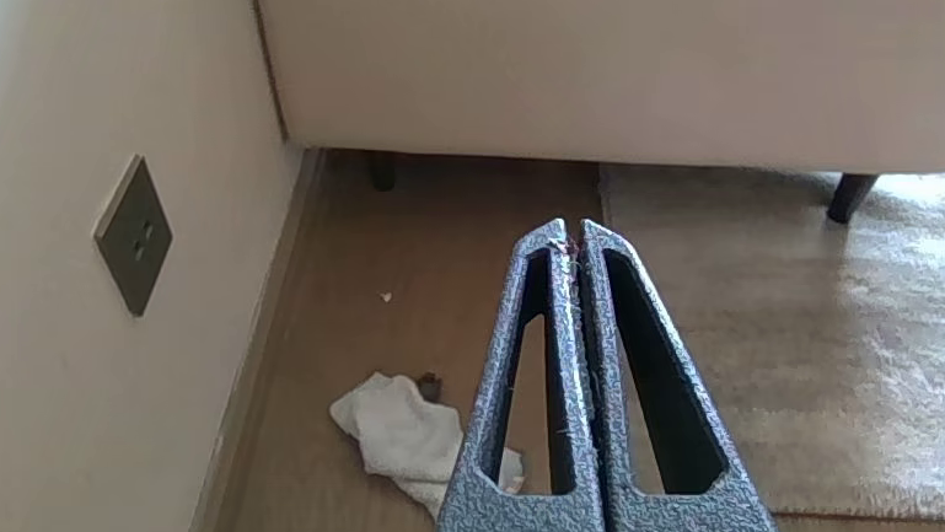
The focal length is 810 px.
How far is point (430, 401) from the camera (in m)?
0.908
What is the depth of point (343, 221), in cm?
109.2
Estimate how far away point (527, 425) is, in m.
0.884
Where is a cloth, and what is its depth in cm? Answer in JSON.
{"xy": [407, 431], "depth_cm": 85.2}
